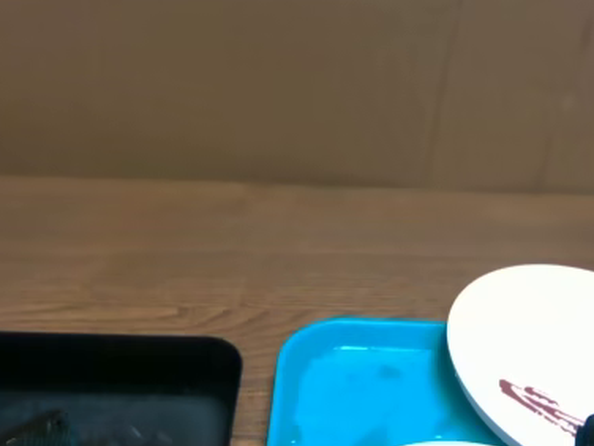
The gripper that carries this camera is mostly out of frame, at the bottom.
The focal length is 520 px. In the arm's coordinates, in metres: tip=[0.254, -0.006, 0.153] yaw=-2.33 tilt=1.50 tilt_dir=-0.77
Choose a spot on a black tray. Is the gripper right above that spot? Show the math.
Black tray: pixel (142, 389)
Going straight down, the gripper lands: below the image
Error right in the image: about -0.100 m
Error up in the image: about 0.164 m
Image right, in the arm's axes = (cos(yaw), sin(yaw)) = (cos(-2.33), sin(-2.33)) = (-0.688, -0.725)
Image up, in the arm's axes = (-sin(yaw), cos(yaw)) = (0.725, -0.688)
Move = error right * image right + error up * image up = -0.100 * (-0.688, -0.725) + 0.164 * (0.725, -0.688) = (0.188, -0.040) m
Target = tip + move = (0.254, -0.006) + (0.188, -0.040) = (0.442, -0.046) m
Distance to move = sqrt(0.188^2 + (-0.040)^2) = 0.192 m
Lined up (within 0.02 m)? 0.192 >= 0.02, so no
